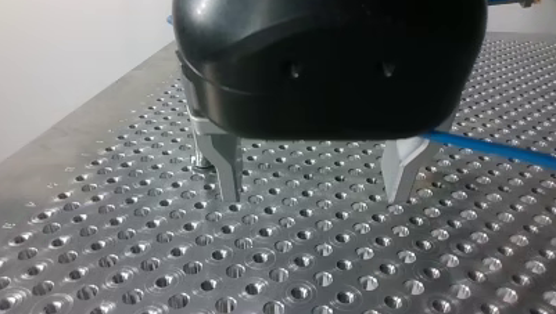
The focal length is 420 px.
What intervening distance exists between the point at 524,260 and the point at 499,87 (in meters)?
0.280

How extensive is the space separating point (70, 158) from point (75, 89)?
3.215ft

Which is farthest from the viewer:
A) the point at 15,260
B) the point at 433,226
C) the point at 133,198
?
the point at 133,198

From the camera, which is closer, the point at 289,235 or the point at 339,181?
the point at 289,235

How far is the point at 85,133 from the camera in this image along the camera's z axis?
32.2 centimetres

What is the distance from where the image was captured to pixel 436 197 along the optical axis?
0.819 feet

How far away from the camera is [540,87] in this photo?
434 millimetres

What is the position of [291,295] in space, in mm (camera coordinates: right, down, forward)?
(6, 60, 180)

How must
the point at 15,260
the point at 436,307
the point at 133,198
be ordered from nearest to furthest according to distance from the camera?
the point at 436,307, the point at 15,260, the point at 133,198

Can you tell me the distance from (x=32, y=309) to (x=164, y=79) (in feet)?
1.000

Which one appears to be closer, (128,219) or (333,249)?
(333,249)

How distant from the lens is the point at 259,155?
29.3 cm

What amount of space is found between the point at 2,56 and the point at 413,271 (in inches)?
51.17

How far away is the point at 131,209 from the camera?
9.24 inches

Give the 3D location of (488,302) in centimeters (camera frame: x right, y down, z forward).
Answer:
(9.0, 6.2, 17.8)

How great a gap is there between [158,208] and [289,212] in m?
0.073

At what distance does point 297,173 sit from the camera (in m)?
0.272

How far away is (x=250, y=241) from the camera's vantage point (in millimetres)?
213

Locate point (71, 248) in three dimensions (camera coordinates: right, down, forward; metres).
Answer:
(-0.101, 0.045, 0.206)

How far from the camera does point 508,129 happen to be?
0.339 m

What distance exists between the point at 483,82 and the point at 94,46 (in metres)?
0.955

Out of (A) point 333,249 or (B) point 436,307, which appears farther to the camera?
(A) point 333,249

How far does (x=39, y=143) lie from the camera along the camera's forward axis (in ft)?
1.007
